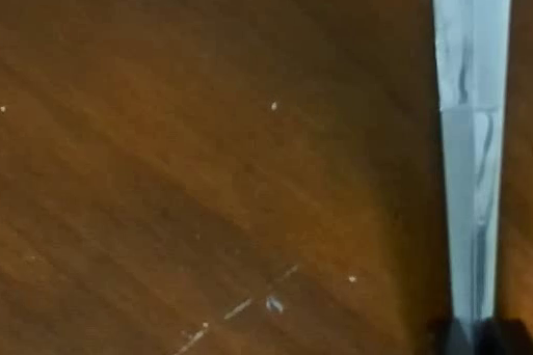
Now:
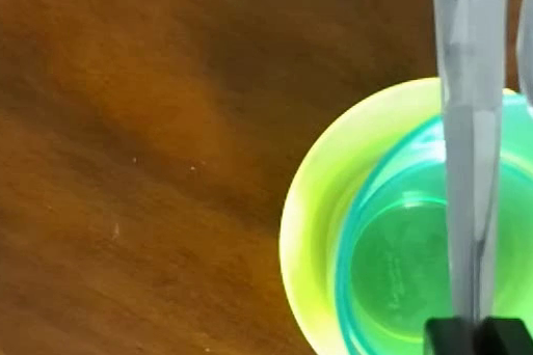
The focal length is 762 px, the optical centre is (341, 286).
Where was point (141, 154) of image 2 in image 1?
out of view
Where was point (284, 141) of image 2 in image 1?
out of view
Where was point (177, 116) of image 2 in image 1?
out of view
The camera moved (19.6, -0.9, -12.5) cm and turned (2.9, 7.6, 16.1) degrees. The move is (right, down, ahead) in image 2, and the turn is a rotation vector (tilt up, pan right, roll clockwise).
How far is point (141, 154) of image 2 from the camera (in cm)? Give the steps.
Same point in image 1: out of view, so can't triangulate
Depth by eye ≈ 30.8 cm
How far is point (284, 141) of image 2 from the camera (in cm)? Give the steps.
Same point in image 1: out of view, so can't triangulate
Depth by eye ≈ 31.2 cm
